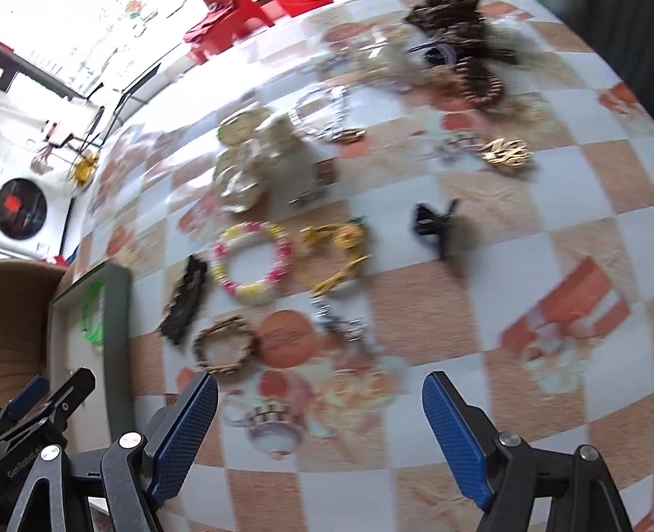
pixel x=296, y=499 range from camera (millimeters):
172
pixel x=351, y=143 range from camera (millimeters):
244
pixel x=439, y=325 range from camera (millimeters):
179
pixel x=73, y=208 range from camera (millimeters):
1820
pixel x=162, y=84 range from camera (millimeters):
1709
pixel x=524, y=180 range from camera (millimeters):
183
